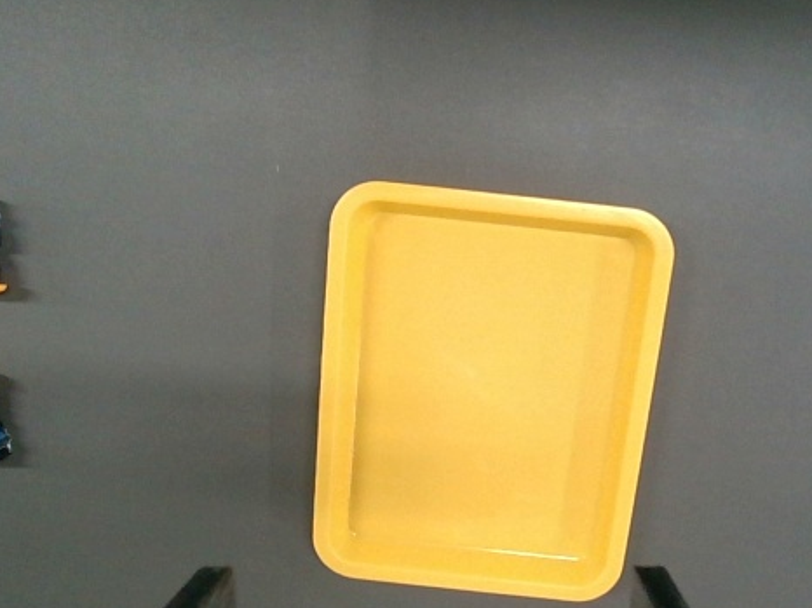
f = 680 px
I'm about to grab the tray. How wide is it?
roughly 26.2 cm
